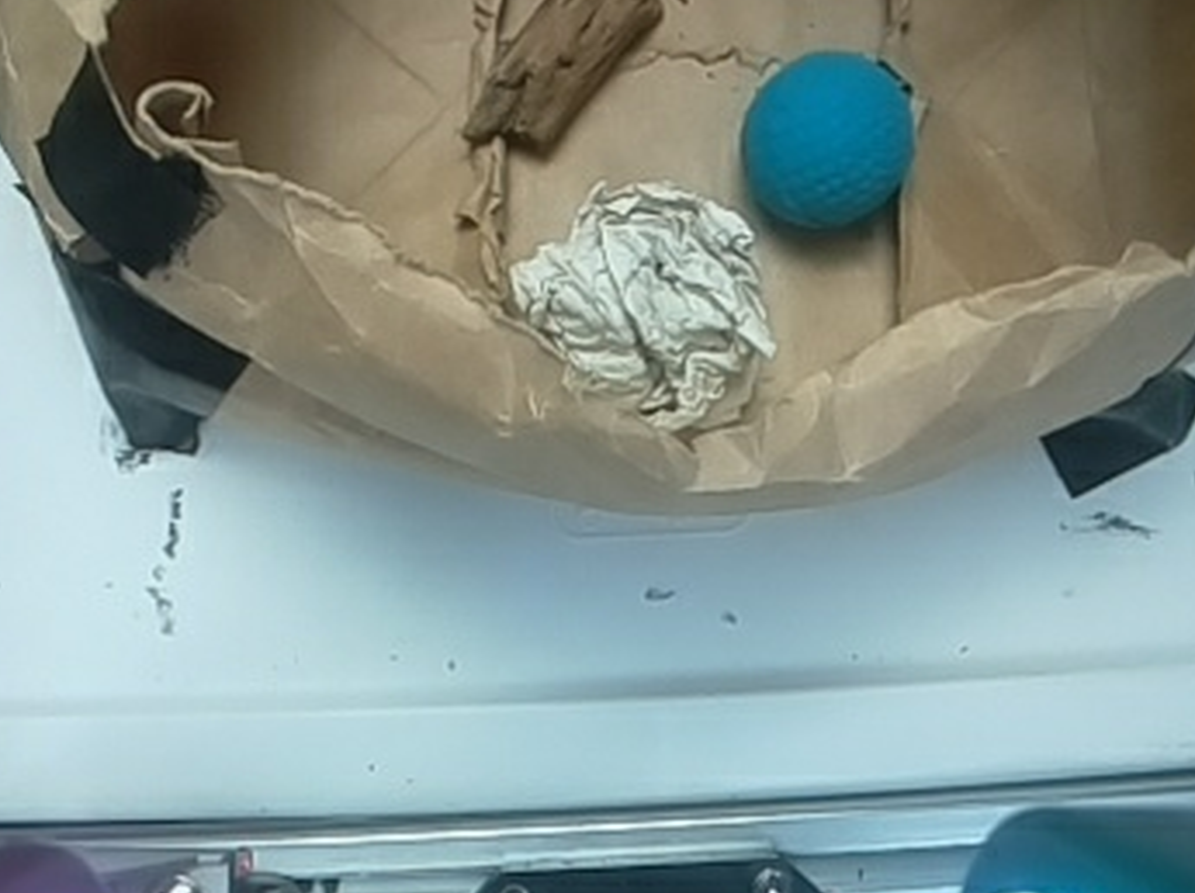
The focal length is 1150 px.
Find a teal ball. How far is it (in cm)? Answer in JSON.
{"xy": [826, 136], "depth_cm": 26.3}
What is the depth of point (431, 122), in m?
0.29
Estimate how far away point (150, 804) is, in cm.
28.5
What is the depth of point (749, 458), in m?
0.17
